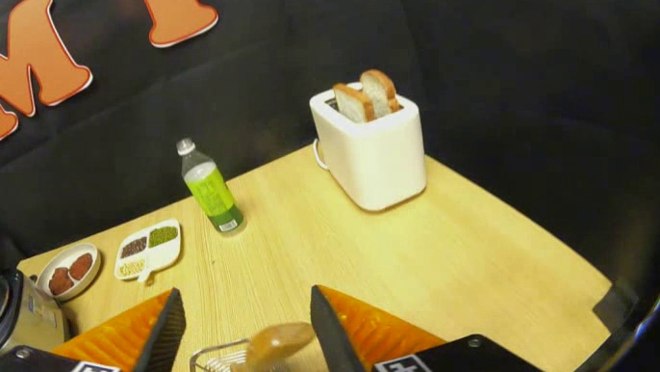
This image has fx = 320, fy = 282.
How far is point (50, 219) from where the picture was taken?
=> roughly 595mm
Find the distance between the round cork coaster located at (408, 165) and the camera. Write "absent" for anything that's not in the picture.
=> absent
